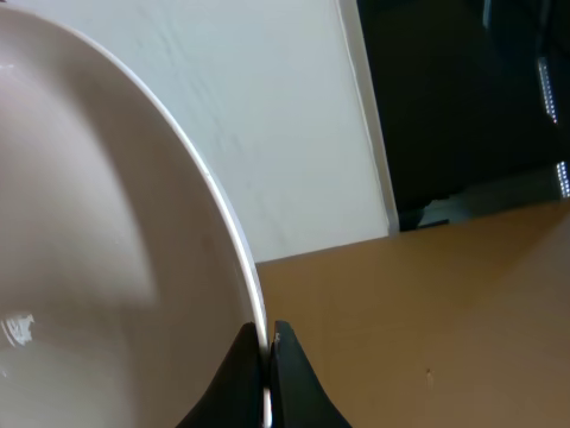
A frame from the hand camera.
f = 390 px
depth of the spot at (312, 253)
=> That's 90.1cm.
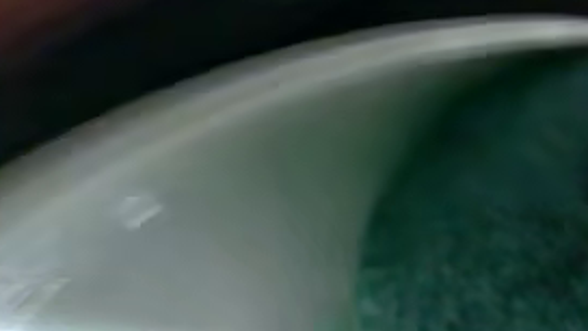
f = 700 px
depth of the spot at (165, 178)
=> That's 9.0cm.
